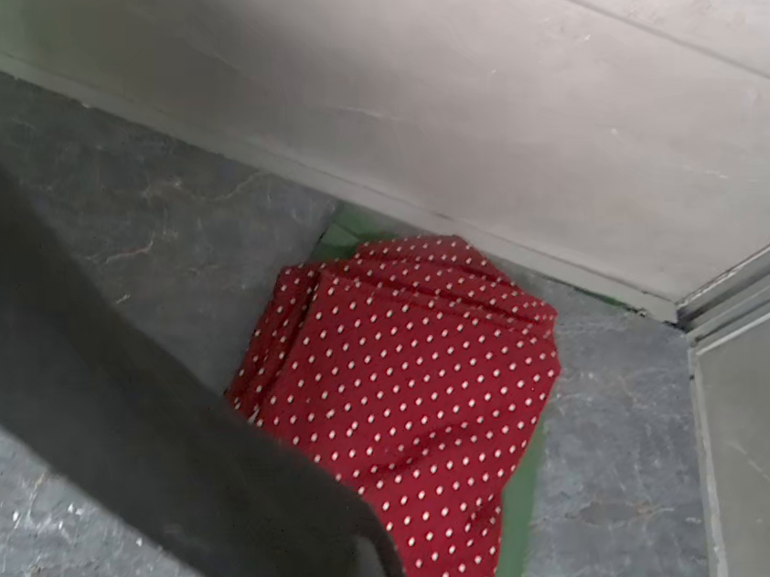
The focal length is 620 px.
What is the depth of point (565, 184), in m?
0.526
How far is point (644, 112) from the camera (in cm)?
45.3
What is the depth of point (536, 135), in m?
0.494
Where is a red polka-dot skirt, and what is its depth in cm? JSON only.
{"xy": [400, 369], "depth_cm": 42.2}
